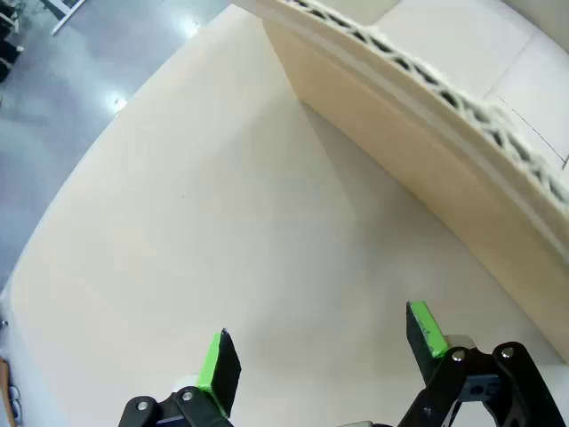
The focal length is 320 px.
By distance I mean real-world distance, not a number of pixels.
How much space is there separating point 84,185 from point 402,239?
1.080 feet

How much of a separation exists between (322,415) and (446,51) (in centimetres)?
33.6

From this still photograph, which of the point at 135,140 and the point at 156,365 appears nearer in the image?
the point at 156,365

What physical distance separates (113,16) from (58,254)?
204.8 cm

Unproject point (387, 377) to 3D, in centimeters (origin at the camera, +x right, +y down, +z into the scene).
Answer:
(8.1, 12.5, 22.2)

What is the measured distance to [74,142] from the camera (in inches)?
58.67

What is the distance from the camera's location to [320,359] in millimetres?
236

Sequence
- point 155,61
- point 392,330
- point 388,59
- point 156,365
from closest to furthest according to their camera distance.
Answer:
point 388,59, point 392,330, point 156,365, point 155,61

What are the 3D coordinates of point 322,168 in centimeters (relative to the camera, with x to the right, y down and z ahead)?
(3.1, -3.9, 25.5)

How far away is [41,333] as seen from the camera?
1.033 feet

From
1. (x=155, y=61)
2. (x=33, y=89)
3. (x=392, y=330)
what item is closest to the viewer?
(x=392, y=330)

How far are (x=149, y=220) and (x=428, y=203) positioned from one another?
0.24 meters

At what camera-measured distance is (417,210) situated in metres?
0.23

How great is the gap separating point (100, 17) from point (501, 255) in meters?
2.44

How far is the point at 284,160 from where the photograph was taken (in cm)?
26.3

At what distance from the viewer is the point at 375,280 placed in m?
0.23

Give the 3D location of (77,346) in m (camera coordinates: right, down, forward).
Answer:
(-0.235, 0.147, 0.296)

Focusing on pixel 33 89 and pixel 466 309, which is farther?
pixel 33 89

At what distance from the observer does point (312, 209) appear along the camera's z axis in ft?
0.83

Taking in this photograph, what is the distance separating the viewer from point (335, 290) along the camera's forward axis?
9.48 inches

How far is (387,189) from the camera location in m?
0.24

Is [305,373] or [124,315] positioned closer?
[305,373]

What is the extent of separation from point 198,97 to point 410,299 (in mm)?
261
